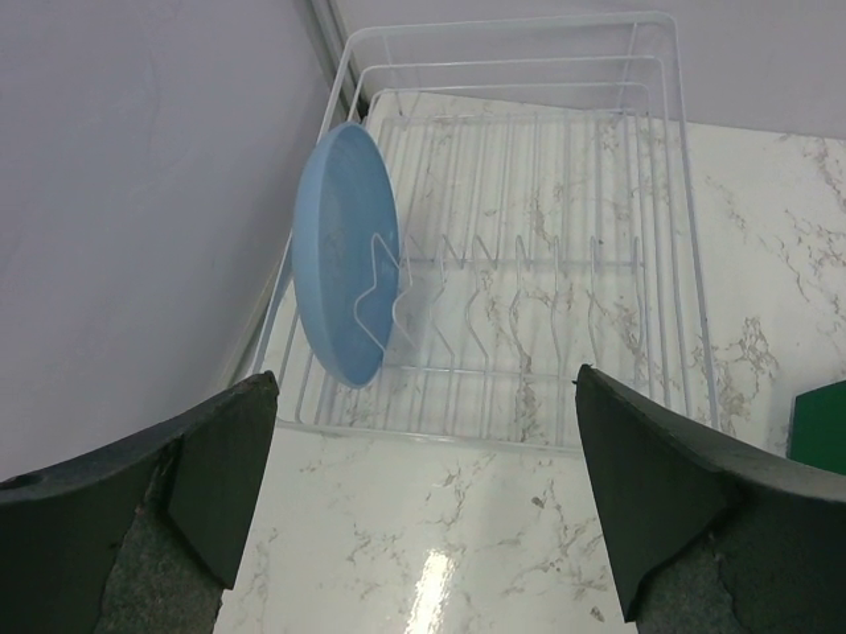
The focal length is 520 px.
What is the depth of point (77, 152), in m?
0.35
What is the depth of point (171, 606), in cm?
8.9
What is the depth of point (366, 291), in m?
0.43
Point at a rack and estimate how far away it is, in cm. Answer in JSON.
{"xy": [547, 263], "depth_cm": 49.9}
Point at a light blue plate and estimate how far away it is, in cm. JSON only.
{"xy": [345, 267], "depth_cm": 38.8}
